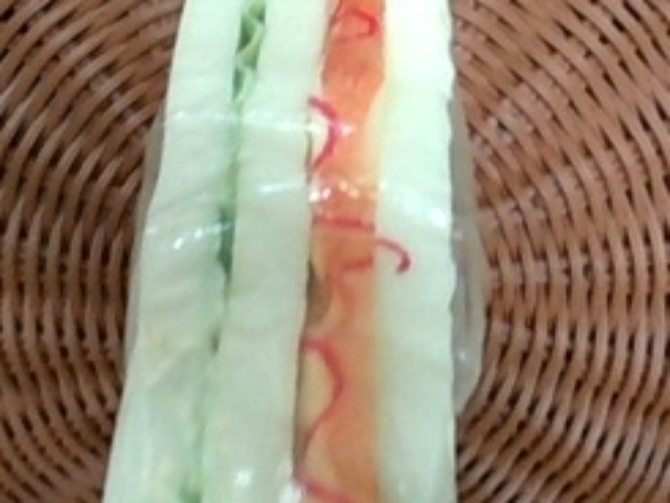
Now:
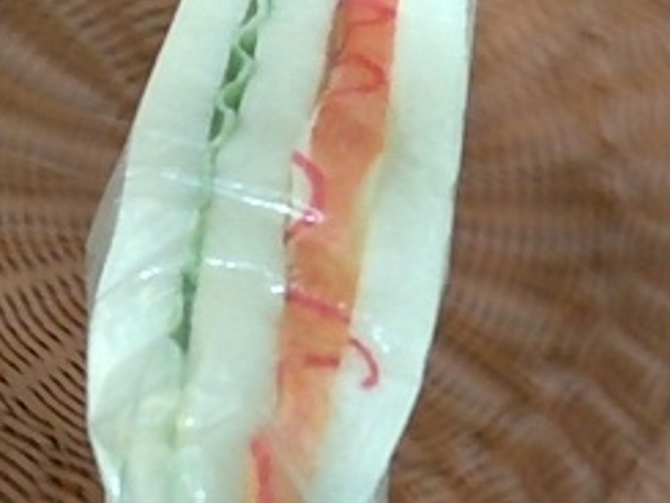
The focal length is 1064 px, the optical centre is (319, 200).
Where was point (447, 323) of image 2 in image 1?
[555, 450]
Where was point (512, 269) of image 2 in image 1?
[633, 385]
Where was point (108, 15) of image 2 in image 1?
[132, 59]
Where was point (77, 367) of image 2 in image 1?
out of view
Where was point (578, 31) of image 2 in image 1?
out of view
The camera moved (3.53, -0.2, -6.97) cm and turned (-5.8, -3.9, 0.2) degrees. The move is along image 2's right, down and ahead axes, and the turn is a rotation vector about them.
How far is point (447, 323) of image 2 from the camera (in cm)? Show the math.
Same point in image 1: (555, 450)
Lens distortion: small
Without the rotation = (555, 450) rotated by (5.8, 3.9, -0.2) degrees = (628, 341)
Disparity in x = 628 - 447 = 181 px
Pixels from centre = 628 - 319 = 309 px
Depth = (focal length × move right - pixels from centre × move ahead) / disparity = (1064 × 3.53 - 309 × (-6.97)) / 181 = (3755.92 - (-2153.73)) / 181 = 5909.65 / 181 = 32.6 cm
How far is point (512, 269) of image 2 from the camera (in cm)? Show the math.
Same point in image 1: (633, 385)
Lens distortion: small
Without the rotation = (633, 385) rotated by (5.8, 3.9, -0.2) degrees = (710, 277)
Disparity in x = 710 - 512 = 198 px
Pixels from centre = 710 - 319 = 391 px
Depth = (focal length × move right - pixels from centre × move ahead) / disparity = (1064 × 3.53 - 391 × (-6.97)) / 198 = (3755.92 - (-2725.27)) / 198 = 6481.19 / 198 = 32.7 cm
